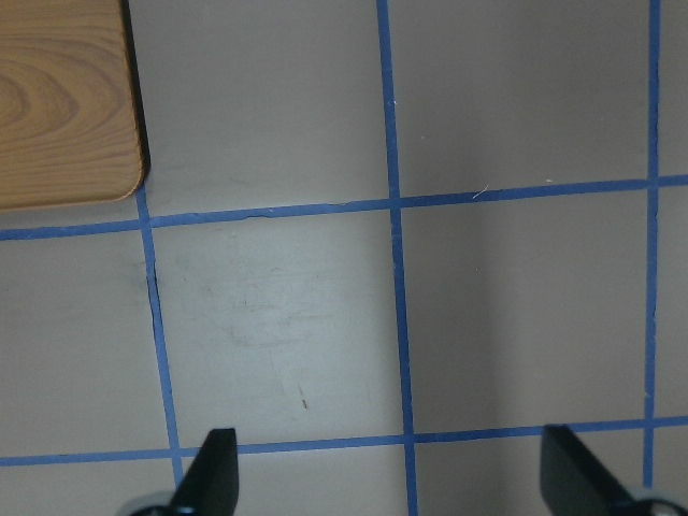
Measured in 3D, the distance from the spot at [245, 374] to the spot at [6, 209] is 28 centimeters.
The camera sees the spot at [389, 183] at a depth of 47 centimeters.
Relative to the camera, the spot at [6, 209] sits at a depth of 48 centimeters.
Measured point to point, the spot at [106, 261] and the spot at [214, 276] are 11 centimeters apart.
